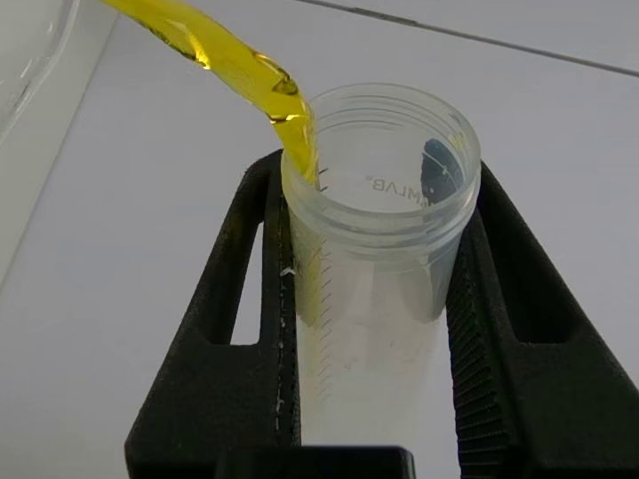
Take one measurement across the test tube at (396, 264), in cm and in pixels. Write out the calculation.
Actual span ≈ 3.7 cm
Opposite edges: (295, 264), (452, 264)
Apparent span = 452 − 295 = 157 px
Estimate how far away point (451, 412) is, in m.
0.303
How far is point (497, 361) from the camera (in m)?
0.106
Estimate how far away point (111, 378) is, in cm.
30.2
